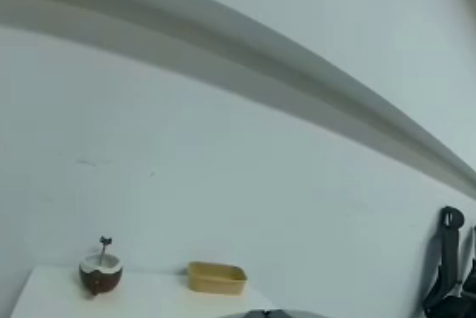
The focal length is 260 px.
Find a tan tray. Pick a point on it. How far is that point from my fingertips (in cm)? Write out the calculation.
Where the fingertips would meet: pixel (279, 303), depth ~ 11.0 cm
Tan tray: pixel (207, 277), depth ~ 68.2 cm
Ahead = object depth - fingertip depth = 68.2 - 11.0 = 57.2 cm
Right of the fingertips ~ -15.7 cm
Down from the fingertips ~ 20.5 cm
Straight-line distance = sqrt(ahead**2 + right**2 + down**2) = sqrt(57.2**2 + (-15.7)**2 + 20.5**2) = 62.8 cm
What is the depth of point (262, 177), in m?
0.854
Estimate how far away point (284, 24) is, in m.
0.652
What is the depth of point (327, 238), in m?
1.065
